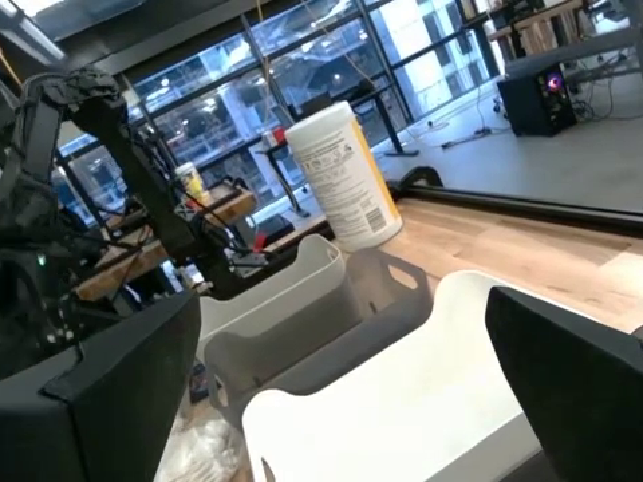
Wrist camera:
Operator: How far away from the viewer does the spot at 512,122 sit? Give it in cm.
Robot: approximately 337.3 cm
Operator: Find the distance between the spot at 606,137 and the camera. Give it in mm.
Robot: approximately 2696 mm
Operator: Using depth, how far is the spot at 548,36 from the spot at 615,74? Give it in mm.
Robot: approximately 579 mm
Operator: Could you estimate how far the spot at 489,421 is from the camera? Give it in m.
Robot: approximately 0.294 m
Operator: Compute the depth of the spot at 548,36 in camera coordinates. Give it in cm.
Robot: approximately 329.9 cm
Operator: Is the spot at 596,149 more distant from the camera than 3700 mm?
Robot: nope
